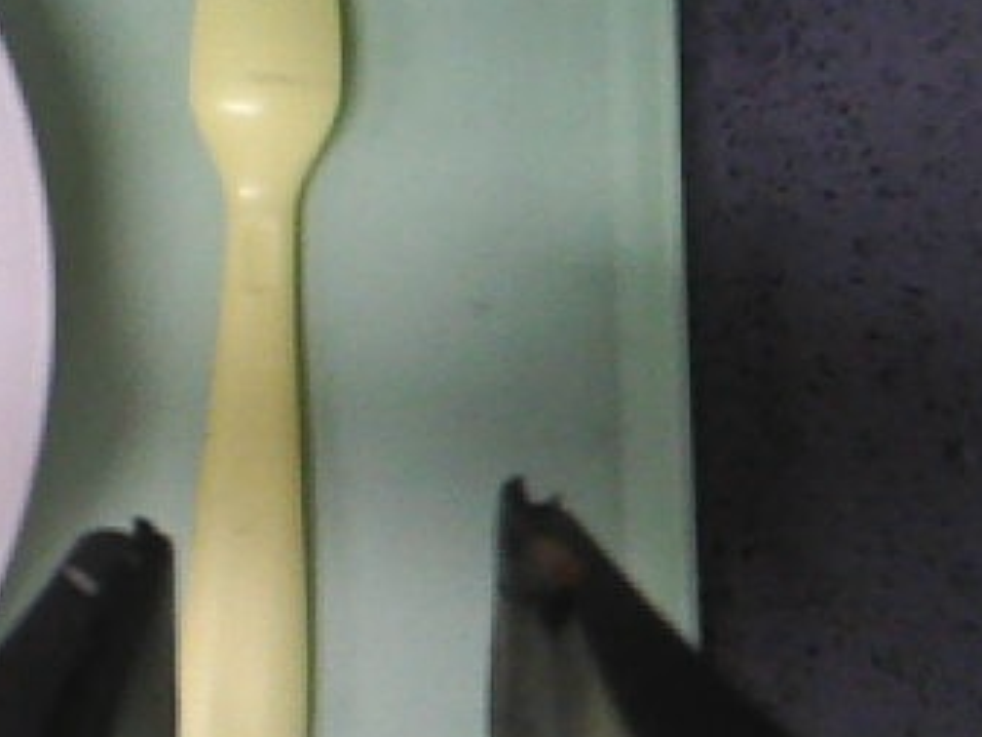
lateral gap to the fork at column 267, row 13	1.0 centimetres left
